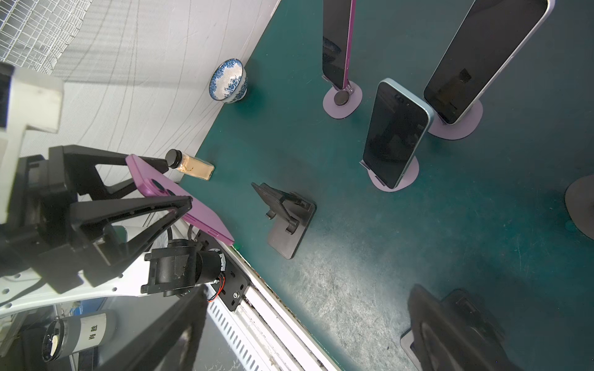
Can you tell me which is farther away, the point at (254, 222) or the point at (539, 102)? The point at (254, 222)
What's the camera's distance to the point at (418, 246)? Around 33.1 centimeters
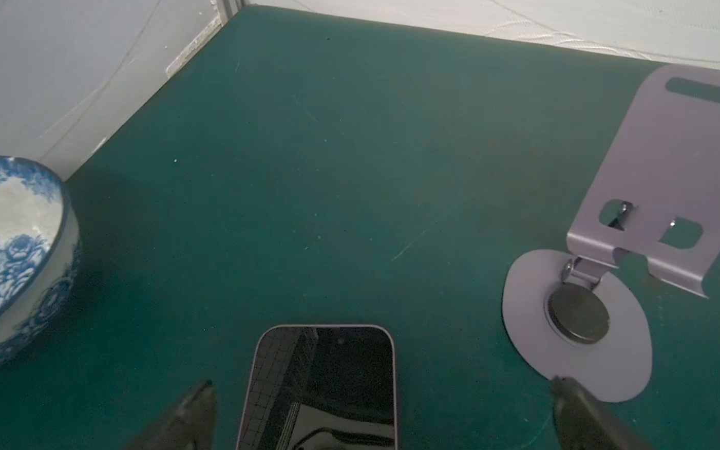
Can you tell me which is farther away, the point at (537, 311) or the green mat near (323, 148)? The green mat near (323, 148)
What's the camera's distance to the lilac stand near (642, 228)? Around 14.9 centimeters
